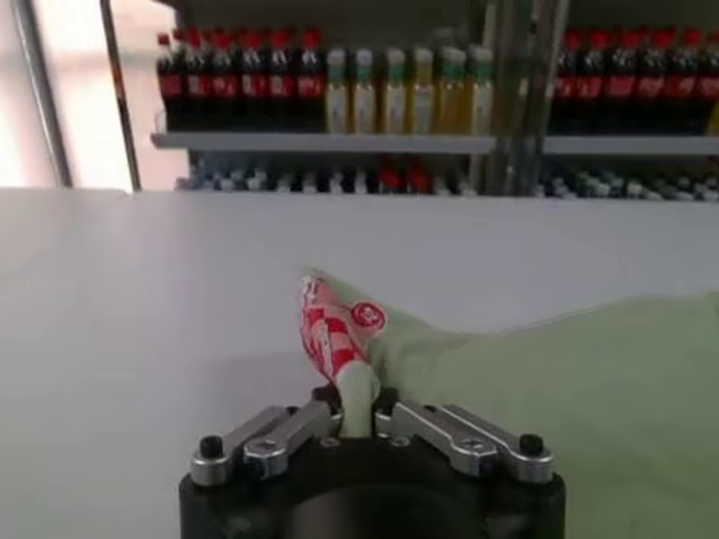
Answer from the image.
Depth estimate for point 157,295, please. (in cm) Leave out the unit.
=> 36.7
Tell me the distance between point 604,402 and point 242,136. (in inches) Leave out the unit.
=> 44.1
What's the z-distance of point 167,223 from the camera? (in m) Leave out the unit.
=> 0.491
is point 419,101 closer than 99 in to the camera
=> Yep
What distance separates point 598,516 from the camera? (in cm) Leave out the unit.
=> 21.2
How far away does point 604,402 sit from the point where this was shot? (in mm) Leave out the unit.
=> 268
